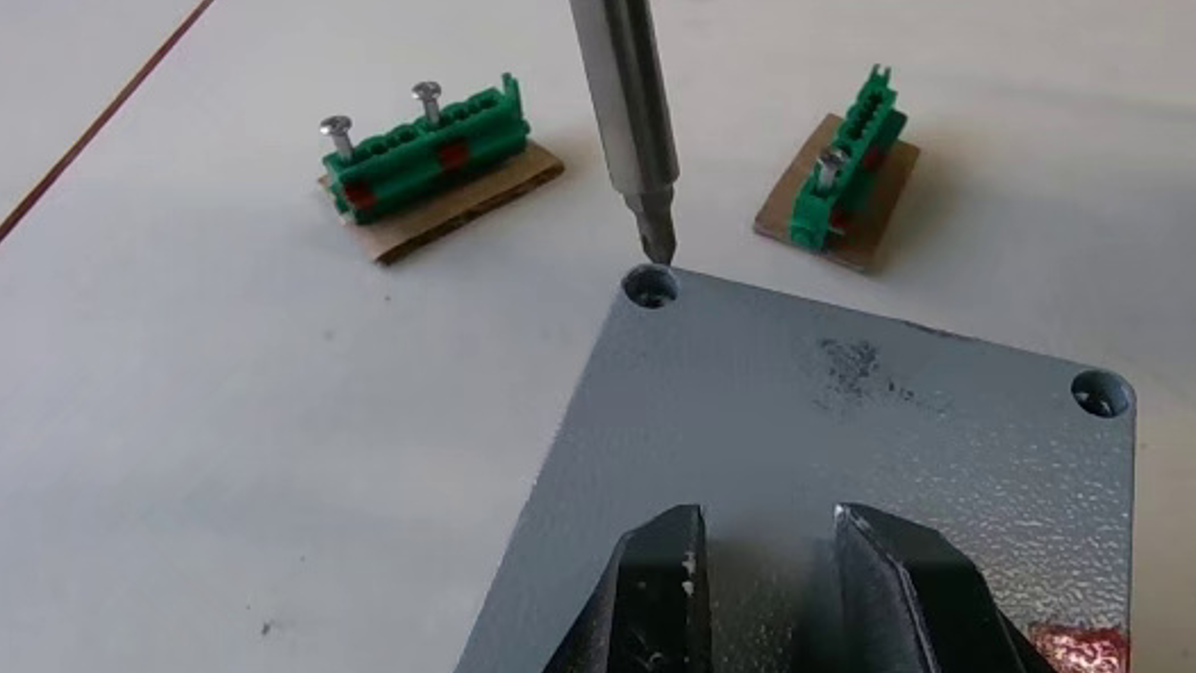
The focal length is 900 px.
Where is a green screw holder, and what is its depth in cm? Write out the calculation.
Location: (401, 167)
Edges: (333, 195), (522, 111)
Size in pixels = sqrt((522 - 333)**2 + (195 - 111)**2) = 207 px
Real size ~ 4.7 cm
Depth = focal length * real size / size in pixels = 900 * 4.7 / 207 = 20.4 cm
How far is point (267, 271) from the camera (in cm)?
19.8
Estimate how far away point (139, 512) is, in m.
0.17
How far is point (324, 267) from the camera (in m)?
0.20
